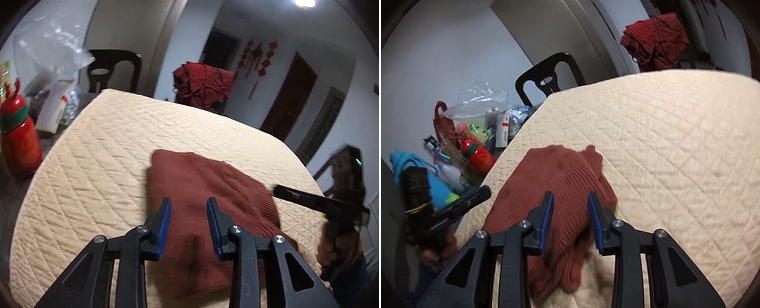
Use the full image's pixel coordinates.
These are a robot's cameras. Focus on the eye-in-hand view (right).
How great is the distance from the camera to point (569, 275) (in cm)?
10.0

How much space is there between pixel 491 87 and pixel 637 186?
52.4cm

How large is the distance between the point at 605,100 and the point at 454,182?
55.5 centimetres

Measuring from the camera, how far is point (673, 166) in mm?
141

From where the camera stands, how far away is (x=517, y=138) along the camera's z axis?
0.413 m

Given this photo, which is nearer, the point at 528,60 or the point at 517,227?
the point at 517,227

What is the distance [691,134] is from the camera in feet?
0.489

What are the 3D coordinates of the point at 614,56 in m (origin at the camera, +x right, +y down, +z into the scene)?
(0.359, -0.808, 0.898)

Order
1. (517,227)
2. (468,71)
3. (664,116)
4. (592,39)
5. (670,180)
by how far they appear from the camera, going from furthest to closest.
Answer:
(592,39) > (468,71) > (664,116) > (670,180) > (517,227)

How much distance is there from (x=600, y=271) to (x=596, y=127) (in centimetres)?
23.0

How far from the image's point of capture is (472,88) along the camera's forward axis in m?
0.391

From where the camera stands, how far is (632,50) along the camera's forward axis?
65.9 centimetres

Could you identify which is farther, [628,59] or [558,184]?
[628,59]

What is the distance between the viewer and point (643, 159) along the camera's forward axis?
6.69 inches

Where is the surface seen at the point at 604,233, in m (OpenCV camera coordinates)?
(0.020, 0.042, 0.073)

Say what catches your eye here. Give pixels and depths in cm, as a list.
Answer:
- bottle (479, 155): 38.5 cm

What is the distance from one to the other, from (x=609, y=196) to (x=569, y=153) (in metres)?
0.078

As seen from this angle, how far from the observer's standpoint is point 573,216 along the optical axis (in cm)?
13.0
